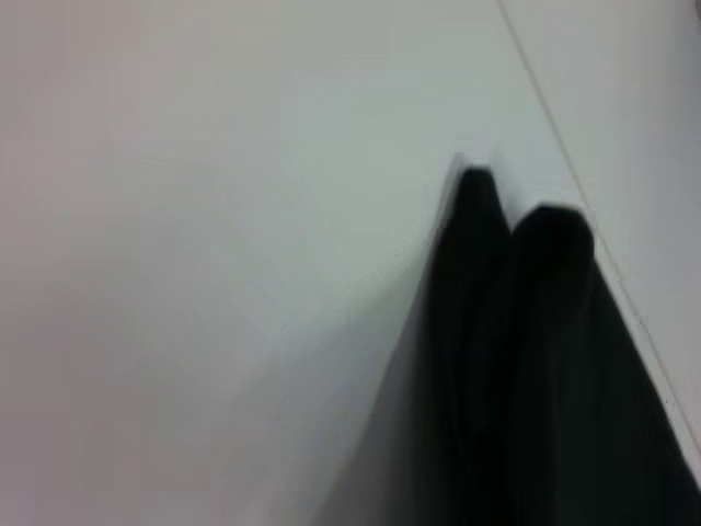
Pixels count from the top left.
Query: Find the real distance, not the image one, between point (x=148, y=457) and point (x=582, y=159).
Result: 0.36 m
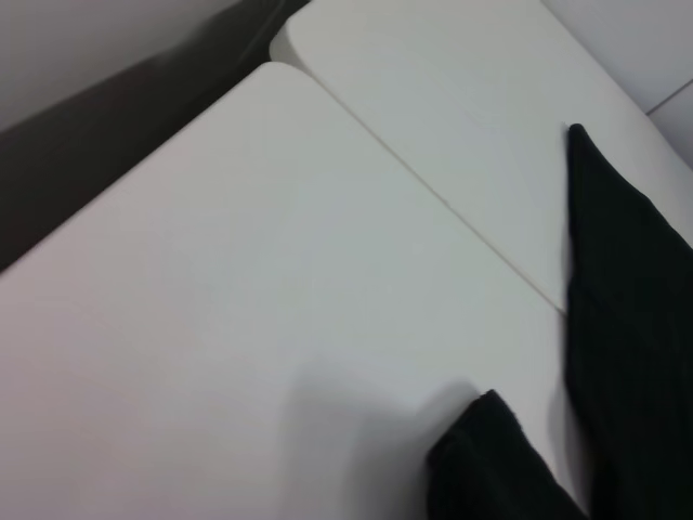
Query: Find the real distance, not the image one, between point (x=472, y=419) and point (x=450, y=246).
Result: 0.11 m
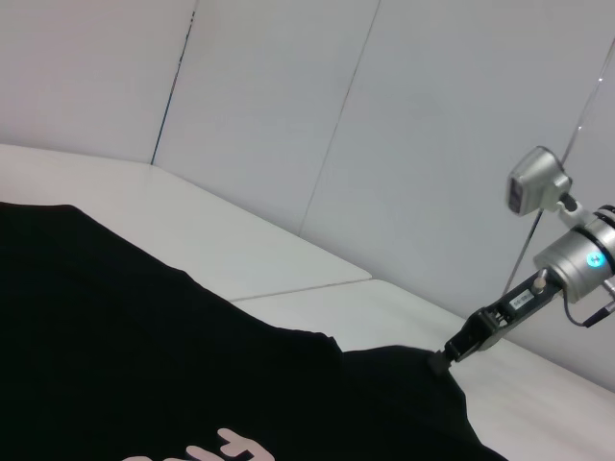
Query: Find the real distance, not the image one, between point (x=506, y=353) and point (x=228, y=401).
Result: 0.51 m
